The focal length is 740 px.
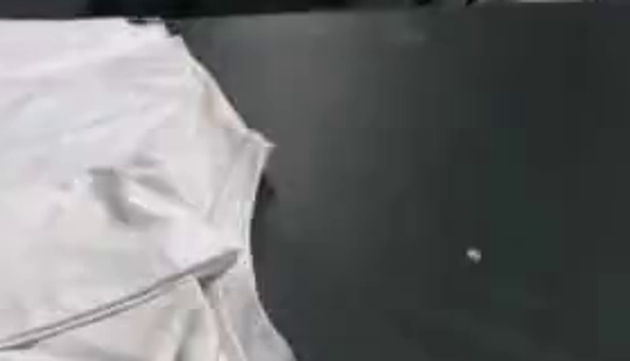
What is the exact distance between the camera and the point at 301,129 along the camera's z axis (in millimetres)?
420

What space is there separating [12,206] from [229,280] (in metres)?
0.11

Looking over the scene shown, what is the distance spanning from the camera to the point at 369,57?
0.53 metres

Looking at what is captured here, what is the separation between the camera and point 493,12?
2.019 feet

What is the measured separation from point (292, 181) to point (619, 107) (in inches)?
8.14

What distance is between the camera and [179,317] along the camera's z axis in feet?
0.85

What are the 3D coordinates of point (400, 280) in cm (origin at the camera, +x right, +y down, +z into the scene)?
(3.2, 4.0, 30.1)

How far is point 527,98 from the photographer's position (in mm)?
470

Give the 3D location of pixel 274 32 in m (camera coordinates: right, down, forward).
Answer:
(-0.033, -0.111, 0.569)

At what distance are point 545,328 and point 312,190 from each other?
12.5 cm

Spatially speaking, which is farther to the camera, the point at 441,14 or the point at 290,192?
the point at 441,14

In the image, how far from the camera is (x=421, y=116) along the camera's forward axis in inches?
17.32

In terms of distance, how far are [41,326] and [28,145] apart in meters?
0.17

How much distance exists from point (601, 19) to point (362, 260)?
0.38m

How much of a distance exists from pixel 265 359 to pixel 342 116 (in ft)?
0.70

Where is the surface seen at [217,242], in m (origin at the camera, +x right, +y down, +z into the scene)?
(-0.039, 0.025, 0.292)

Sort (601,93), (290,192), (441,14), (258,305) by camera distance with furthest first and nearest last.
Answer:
1. (441,14)
2. (601,93)
3. (290,192)
4. (258,305)

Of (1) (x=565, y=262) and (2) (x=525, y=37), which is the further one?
(2) (x=525, y=37)

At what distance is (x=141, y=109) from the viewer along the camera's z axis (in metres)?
0.44

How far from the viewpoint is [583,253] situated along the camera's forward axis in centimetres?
32.5

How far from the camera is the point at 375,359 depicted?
259 mm

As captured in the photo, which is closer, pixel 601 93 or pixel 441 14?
pixel 601 93

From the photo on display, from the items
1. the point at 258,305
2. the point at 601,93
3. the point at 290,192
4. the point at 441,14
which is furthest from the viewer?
the point at 441,14
